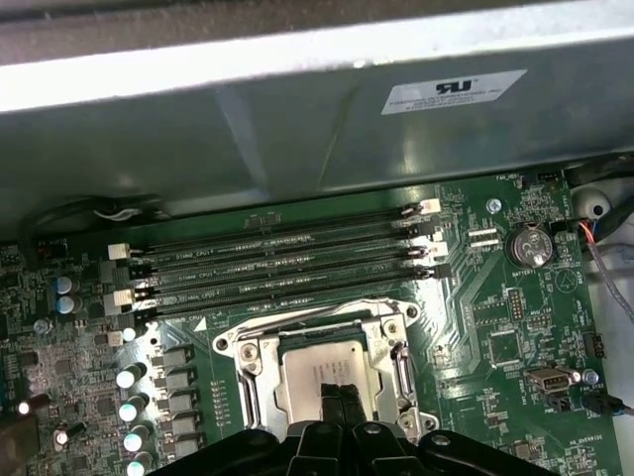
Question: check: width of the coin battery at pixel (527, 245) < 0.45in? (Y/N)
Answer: N

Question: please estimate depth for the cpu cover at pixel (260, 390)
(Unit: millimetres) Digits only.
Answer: 183

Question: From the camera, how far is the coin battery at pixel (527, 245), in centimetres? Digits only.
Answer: 19.7

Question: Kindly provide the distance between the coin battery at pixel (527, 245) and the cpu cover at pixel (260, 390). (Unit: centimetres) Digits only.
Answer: 15.0

